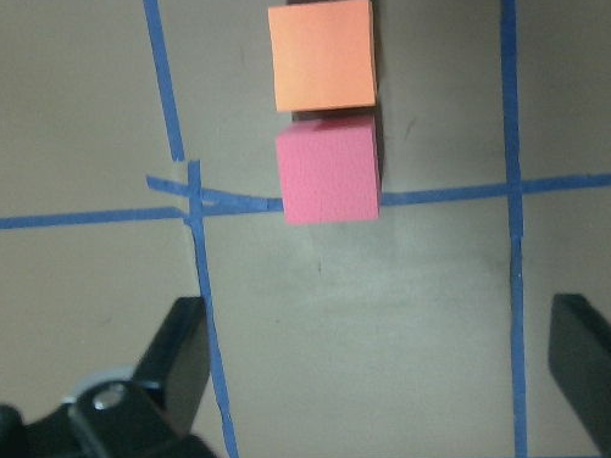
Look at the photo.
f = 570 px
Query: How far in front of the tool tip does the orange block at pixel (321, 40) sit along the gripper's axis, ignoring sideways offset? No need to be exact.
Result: About 19 centimeters.
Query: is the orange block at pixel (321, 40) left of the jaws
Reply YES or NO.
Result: YES.
